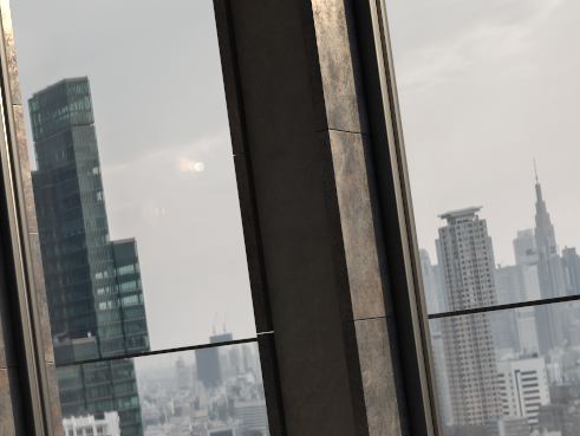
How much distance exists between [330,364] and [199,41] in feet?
4.58

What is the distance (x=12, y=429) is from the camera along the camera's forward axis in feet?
14.5

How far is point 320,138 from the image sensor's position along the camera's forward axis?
3322 millimetres

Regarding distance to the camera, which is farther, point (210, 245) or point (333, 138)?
point (210, 245)

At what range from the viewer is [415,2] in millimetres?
3483

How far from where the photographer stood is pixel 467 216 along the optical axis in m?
3.36

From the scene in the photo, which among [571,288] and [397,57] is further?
[397,57]

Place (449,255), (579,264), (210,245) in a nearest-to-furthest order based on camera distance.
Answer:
(579,264)
(449,255)
(210,245)

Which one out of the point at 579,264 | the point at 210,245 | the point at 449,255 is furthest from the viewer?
the point at 210,245

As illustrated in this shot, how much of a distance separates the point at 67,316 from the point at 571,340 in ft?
7.12

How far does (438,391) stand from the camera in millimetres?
3400

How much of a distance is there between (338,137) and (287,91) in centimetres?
24

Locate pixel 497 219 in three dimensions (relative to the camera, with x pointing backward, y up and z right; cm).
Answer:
(-330, -1, 64)

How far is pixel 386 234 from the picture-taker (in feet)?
11.4

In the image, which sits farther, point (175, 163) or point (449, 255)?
point (175, 163)

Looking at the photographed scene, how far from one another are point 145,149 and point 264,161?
0.83 m

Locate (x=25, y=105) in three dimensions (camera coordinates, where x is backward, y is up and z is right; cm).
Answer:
(-456, 49, -116)

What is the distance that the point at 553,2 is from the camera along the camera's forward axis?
322cm

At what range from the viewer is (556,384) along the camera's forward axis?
3.18 m

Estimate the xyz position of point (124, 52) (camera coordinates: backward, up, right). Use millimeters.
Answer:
(-4218, 658, -664)

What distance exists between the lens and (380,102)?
138 inches

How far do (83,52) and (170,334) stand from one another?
4.07ft

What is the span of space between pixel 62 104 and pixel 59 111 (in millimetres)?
32
